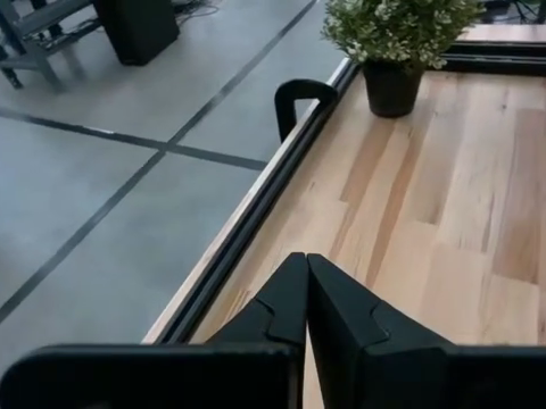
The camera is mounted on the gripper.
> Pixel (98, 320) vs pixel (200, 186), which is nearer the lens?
pixel (98, 320)
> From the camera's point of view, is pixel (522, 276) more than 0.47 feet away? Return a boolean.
true
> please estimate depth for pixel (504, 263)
1.1 feet
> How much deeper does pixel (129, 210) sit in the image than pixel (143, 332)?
1.5 feet
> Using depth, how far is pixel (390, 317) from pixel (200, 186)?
5.7 feet
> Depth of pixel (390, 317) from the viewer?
0.2 feet
